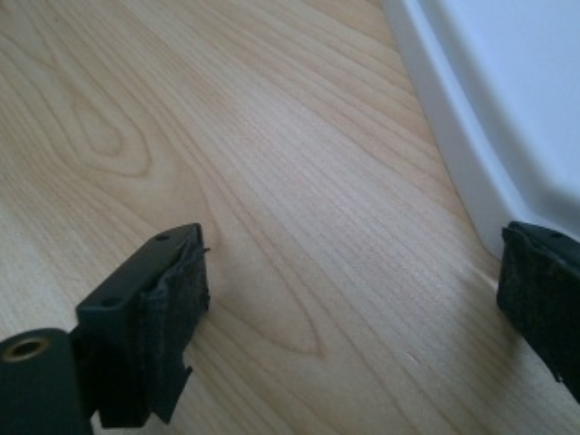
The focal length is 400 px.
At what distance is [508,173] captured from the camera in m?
0.09

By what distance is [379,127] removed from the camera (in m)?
0.13

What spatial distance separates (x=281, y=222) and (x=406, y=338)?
0.05m

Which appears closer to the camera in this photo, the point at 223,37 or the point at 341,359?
the point at 341,359

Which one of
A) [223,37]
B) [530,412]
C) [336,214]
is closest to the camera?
[530,412]

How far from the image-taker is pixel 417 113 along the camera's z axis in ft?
0.44

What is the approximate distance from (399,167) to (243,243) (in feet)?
0.18

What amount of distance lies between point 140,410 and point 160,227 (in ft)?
0.21

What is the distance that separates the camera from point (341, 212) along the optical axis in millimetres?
117

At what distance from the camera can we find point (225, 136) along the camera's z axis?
0.438ft

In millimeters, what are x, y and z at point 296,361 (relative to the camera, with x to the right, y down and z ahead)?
(2, 36, 98)

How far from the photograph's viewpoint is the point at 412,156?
0.12 metres

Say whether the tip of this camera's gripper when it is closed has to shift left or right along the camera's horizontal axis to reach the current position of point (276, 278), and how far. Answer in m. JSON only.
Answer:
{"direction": "left", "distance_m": 0.021}

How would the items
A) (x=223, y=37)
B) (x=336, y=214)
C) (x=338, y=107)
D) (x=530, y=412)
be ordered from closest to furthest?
(x=530, y=412) < (x=336, y=214) < (x=338, y=107) < (x=223, y=37)

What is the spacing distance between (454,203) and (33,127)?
14.1 cm

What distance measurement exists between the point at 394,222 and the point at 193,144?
70 millimetres

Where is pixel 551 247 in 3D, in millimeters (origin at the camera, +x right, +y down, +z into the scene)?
(49, 6, 70)

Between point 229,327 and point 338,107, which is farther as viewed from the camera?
point 338,107

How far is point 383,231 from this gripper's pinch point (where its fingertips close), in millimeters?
10

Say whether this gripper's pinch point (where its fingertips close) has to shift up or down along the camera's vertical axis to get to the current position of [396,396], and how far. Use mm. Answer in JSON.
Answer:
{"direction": "down", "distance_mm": 36}

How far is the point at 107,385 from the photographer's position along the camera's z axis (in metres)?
0.06

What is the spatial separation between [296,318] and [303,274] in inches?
0.48

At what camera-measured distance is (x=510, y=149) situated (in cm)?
9.3

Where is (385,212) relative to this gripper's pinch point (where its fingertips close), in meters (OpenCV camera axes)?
(0.011, -0.008, 0.004)

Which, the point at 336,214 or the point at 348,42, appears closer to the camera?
the point at 336,214

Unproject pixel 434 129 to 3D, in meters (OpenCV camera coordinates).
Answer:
(0.048, -0.030, 0.129)

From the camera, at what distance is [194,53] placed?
0.507 ft
